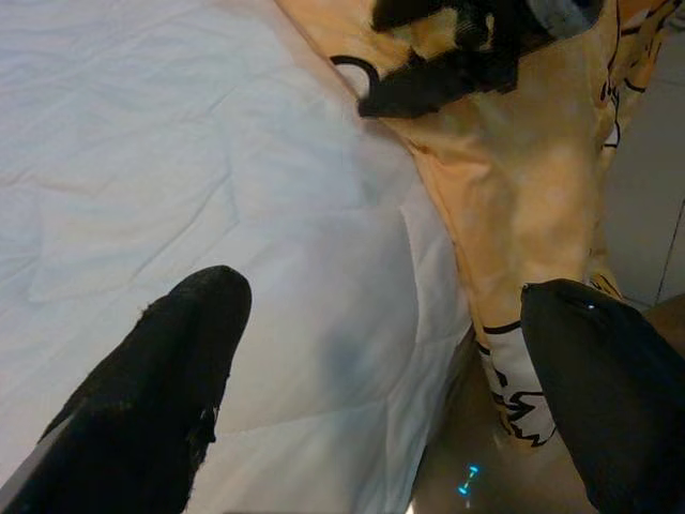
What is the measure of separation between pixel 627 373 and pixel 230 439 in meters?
0.165

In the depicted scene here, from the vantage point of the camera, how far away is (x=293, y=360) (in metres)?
0.200

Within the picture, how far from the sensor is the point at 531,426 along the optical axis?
0.381m

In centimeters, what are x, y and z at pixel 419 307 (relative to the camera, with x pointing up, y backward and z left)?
(-2.8, -24.5, -4.0)

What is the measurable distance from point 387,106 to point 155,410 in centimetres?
21.0

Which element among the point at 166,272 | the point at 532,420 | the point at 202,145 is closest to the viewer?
the point at 166,272

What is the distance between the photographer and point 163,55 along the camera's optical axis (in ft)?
0.933

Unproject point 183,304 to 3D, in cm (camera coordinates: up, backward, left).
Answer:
(-0.8, -7.8, 2.9)

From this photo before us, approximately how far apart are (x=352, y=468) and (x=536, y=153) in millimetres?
212

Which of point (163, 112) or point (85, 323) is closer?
point (85, 323)

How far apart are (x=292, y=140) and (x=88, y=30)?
0.647ft

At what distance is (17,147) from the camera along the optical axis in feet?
0.895

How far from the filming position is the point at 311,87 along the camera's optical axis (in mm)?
251

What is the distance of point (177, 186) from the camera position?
0.238 meters

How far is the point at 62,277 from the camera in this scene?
0.742ft

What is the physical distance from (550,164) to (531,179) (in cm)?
1.5

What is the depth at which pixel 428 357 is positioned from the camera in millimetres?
256

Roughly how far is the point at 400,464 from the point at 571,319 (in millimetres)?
192

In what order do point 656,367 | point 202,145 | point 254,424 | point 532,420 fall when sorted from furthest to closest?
point 532,420 > point 202,145 > point 254,424 > point 656,367

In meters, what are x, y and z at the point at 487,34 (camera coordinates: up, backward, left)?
(0.101, -0.197, -0.063)

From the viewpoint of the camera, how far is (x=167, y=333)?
0.070 metres

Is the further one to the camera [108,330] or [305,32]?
[305,32]

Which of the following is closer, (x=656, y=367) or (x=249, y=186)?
(x=656, y=367)
